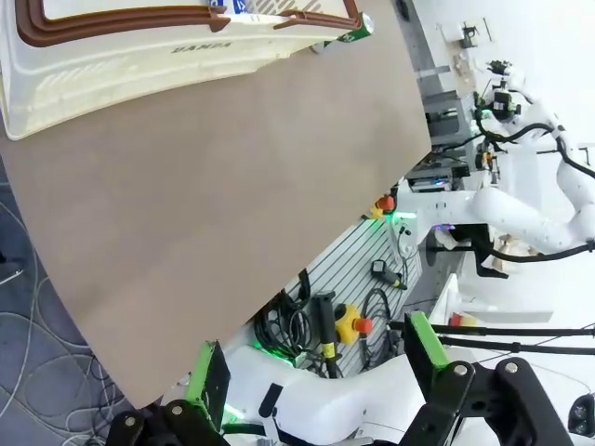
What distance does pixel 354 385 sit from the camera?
465mm

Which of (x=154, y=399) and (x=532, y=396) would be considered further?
(x=154, y=399)

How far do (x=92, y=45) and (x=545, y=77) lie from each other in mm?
4691

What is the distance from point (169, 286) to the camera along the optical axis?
1.306ft

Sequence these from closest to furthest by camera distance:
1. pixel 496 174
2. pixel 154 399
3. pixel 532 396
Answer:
pixel 532 396 < pixel 154 399 < pixel 496 174

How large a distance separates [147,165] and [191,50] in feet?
0.523

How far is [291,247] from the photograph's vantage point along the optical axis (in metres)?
0.576

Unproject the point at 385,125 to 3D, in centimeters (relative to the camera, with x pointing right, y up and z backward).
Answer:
(21.8, 30.7, -84.4)

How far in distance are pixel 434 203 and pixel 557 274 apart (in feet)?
10.077

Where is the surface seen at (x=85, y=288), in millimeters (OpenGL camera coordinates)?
(-240, -53, -312)

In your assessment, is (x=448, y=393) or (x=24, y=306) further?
(x=24, y=306)

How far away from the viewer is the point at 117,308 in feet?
1.126

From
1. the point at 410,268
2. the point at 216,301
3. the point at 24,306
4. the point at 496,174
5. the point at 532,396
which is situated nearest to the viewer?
the point at 532,396

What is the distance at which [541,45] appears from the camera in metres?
2.873

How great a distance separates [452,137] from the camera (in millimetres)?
2745

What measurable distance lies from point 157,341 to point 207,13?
364mm

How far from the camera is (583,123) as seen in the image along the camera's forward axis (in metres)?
2.963

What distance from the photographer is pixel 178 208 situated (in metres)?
0.406

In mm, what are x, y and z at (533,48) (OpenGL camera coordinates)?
(2848, 2383, -2973)

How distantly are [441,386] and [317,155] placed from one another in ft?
1.860

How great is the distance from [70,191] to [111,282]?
113 mm

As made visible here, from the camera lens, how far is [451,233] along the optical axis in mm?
3819

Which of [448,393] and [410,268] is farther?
[410,268]
